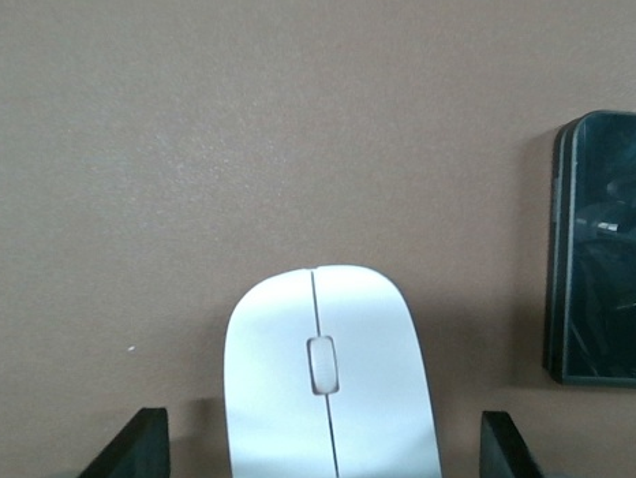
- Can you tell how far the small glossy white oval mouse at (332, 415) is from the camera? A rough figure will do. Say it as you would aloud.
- Six inches.
